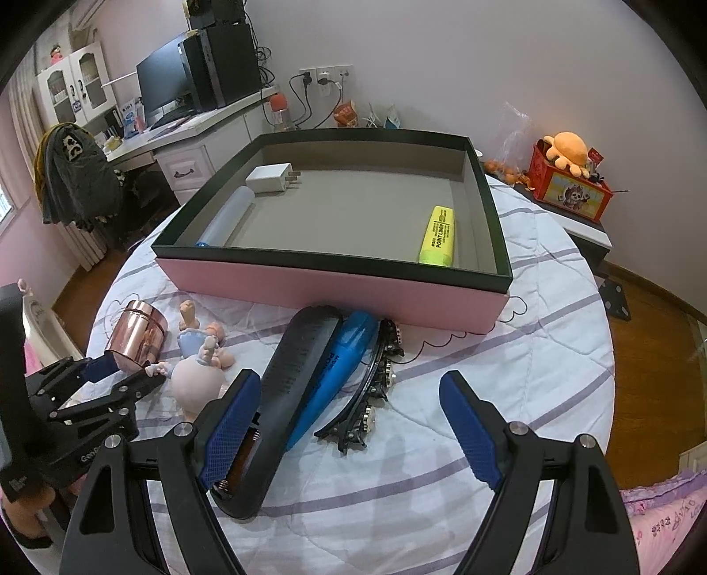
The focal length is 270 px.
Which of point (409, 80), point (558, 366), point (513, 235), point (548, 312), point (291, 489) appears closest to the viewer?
point (291, 489)

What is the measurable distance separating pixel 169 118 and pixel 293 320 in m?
1.518

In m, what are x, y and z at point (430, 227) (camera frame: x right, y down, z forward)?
(0.072, -0.066, 0.226)

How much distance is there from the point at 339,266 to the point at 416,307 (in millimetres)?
56

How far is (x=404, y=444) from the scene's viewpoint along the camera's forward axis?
0.467 ft

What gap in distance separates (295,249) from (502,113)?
104.7 centimetres

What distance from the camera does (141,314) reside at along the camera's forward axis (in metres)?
0.164

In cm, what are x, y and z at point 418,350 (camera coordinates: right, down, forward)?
(4.7, 3.2, 17.8)

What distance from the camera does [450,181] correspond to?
296 millimetres

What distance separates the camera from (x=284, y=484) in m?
0.133

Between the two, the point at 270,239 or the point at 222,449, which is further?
the point at 270,239

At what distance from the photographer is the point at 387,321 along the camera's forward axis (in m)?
0.181

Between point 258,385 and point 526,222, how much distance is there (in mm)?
298

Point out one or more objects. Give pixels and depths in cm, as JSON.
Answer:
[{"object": "black hair clip", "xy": [375, 385], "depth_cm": 15.8}, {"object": "white charger", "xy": [269, 177], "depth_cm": 29.2}, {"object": "blue marker", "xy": [336, 371], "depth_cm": 16.3}, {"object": "black remote", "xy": [291, 385], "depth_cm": 15.2}, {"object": "pale tube", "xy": [227, 216], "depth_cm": 25.7}, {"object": "yellow highlighter", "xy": [437, 237], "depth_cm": 21.5}]

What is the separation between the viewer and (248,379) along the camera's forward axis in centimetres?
10.1

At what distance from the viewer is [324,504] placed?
124 mm

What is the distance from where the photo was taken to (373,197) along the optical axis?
283 millimetres

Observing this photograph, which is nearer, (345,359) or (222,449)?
(222,449)
